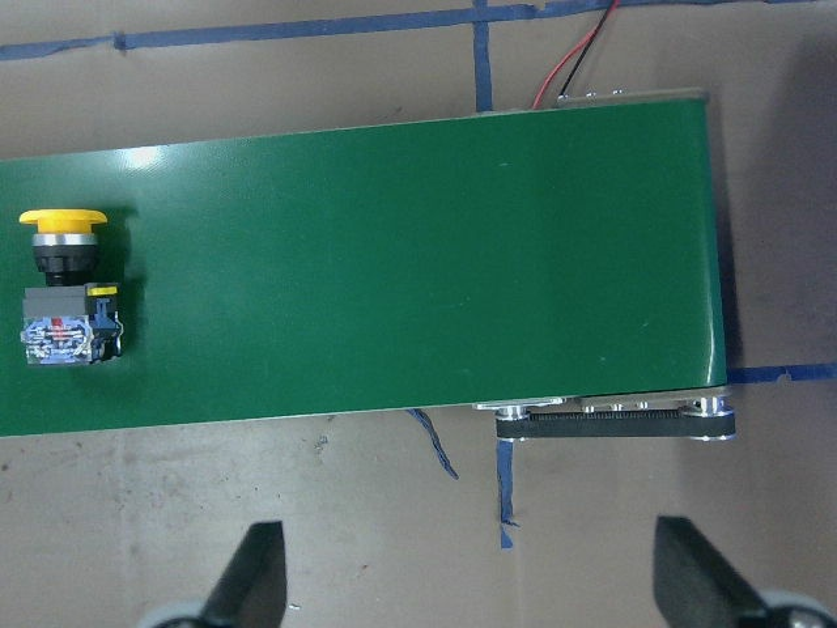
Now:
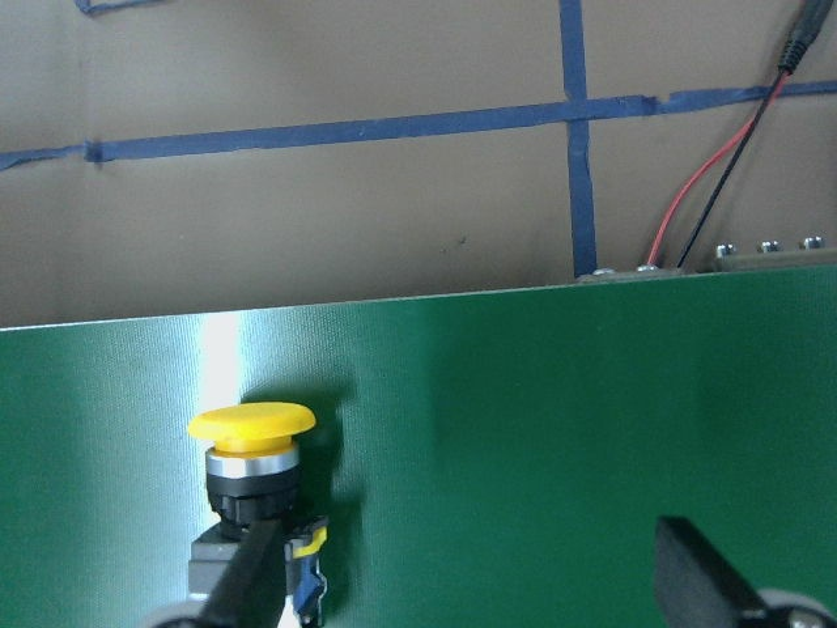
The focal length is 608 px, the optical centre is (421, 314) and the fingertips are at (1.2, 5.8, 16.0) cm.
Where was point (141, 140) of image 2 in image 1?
[156, 33]
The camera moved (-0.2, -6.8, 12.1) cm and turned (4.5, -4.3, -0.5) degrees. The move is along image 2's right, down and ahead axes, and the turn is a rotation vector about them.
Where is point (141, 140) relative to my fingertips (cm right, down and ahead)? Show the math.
Match in image 1: (156, 33)
Lens distortion: small
Without the rotation = (156, 33) rotated by (-4.5, 4.3, 0.5) degrees = (218, 94)
Parallax in x = 218 - 141 = 77 px
Pixels from centre = 218 - 421 = -203 px
Depth = (focal length · move right - pixels from centre · move ahead) / parallax = (608 · (-0.2) - (-203) · 12.1) / 77 = (-121.6 - (-2456.3)) / 77 = 2334.7 / 77 = 30.3 cm
Right of the camera = (x - centre x) · depth / focal length = (141 - 421) · 30.3 / 608 = -14.0 cm
Down from the camera = (y - centre y) · depth / focal length = (140 - 314) · 30.3 / 608 = -8.7 cm
Offset = (right, down, depth) - fingertips = (-14.0, -8.7, 30.3) - (1.2, 5.8, 16.0) = (-15.2, -14.5, 14.3) cm
Between the fingers? no
